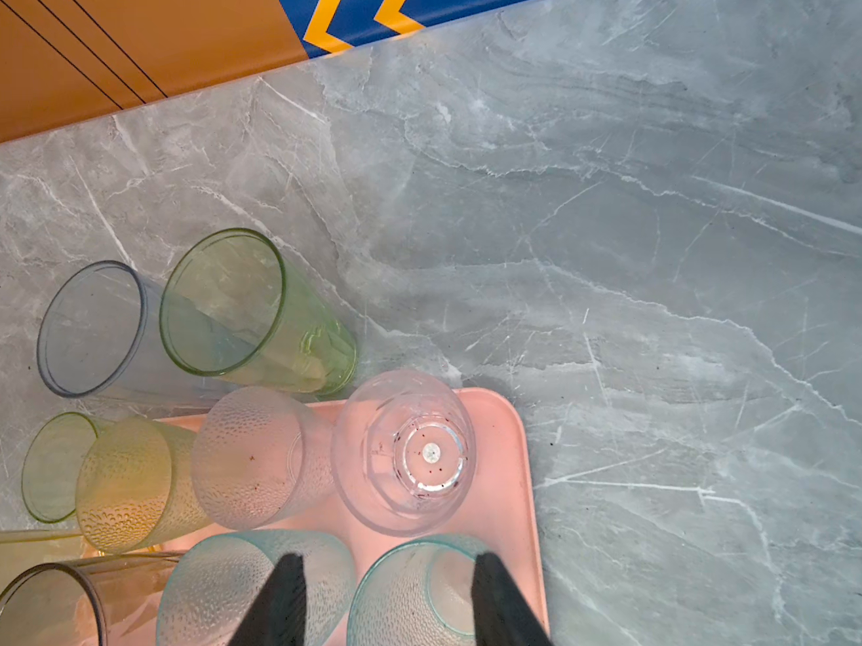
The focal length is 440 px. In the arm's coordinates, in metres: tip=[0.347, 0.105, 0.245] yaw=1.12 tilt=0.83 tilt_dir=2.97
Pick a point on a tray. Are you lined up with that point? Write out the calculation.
Tray: pixel (495, 515)
Spot straight below the gripper: (496, 518)
Offset right in the picture ≈ 0.000 m
Offset up in the picture ≈ 0.001 m
Picture right, in the arm's axes = (cos(yaw), sin(yaw)) = (cos(1.12), sin(1.12)) = (0.436, 0.900)
Picture up, in the arm's axes = (-sin(yaw), cos(yaw)) = (-0.900, 0.436)
Move = offset right * picture right + offset up * picture up = 0.000 * (0.436, 0.900) + 0.001 * (-0.900, 0.436) = (-0.001, 0.000) m
New position = tip + move = (0.347, 0.105) + (-0.001, 0.000) = (0.346, 0.105) m
Length of the move = sqrt((-0.001)^2 + 0.000^2) = 0.001 m
Lined up (within 0.02 m)? 0.001 < 0.02, so yes
